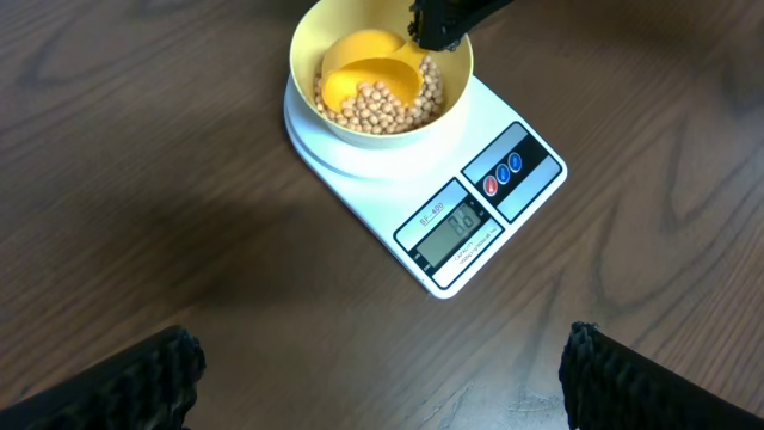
To line up with the bowl @ (336, 18), the gripper must shift left.
The sideways and vertical offset from the gripper's axis to the yellow scoop is 0.8 centimetres left and 5.5 centimetres up.
Depth-wise, along the approach, the display @ (460, 225) lies in front of the fingers by 18.4 centimetres.
The approach-axis offset between the TCP and the yellow scoop is 17.6 centimetres.
From the wrist cam's viewpoint, getting the tool on the bowl @ (336, 18) means going up.
The bowl @ (336, 18) lies ahead of the gripper tips, along the gripper axis, by 23.9 centimetres.
The sideways correction needed to align the end effector with the display @ (460, 225) is 5.6 centimetres right.
